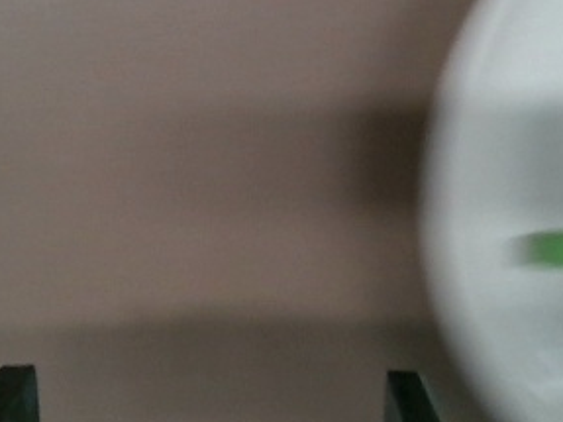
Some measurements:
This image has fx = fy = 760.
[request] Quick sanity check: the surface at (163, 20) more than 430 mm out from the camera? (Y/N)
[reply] N
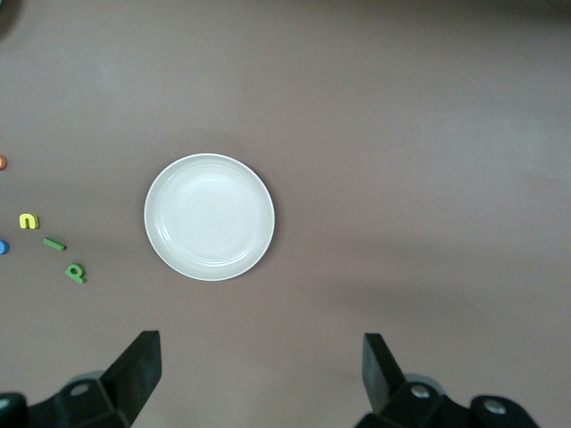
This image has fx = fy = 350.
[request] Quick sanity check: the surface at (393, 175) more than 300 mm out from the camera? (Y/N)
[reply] Y
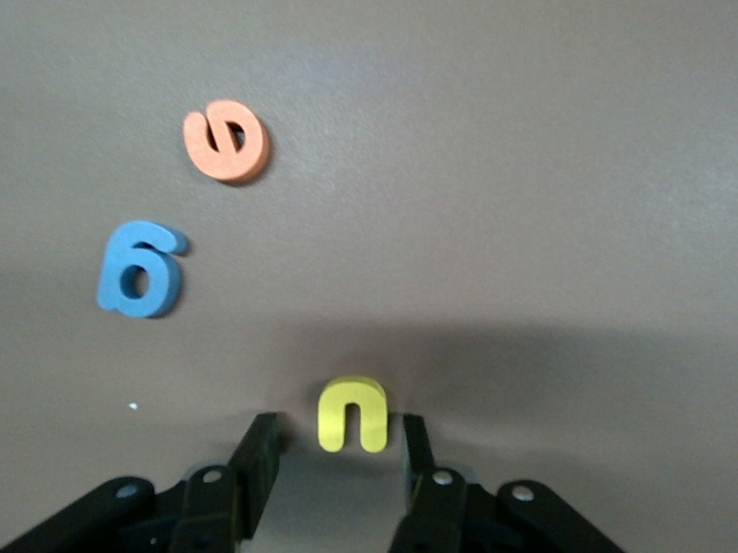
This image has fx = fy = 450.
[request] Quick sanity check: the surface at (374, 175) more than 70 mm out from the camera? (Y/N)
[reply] Y
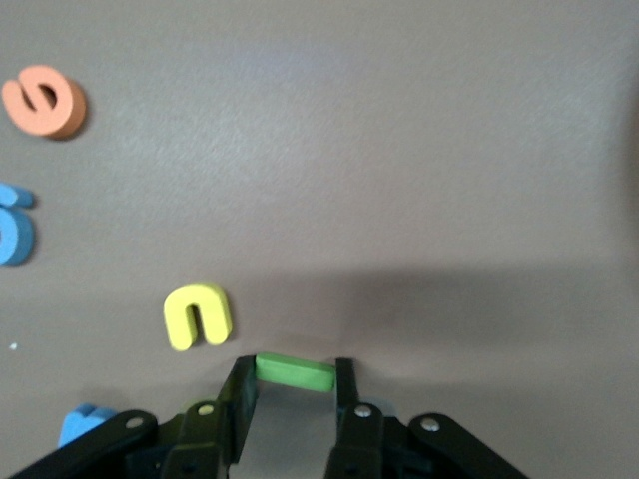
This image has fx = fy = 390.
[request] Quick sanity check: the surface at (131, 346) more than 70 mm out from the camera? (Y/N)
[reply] Y
